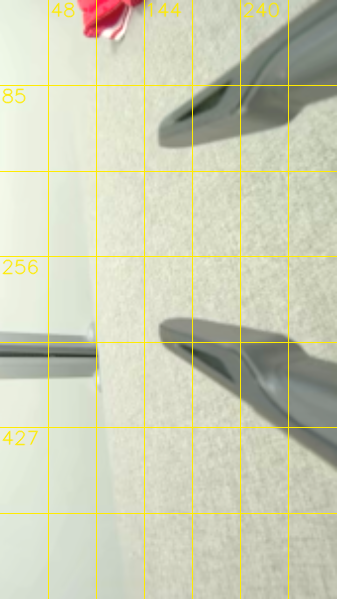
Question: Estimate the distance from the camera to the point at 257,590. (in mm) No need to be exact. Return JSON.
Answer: {"result_mm": 185}

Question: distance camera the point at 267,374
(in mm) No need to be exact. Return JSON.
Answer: {"result_mm": 79}

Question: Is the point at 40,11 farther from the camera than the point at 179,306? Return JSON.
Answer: {"result": true}

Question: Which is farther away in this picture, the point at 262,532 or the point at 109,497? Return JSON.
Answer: {"result": "point at 109,497"}

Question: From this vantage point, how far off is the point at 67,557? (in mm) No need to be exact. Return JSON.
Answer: {"result_mm": 518}

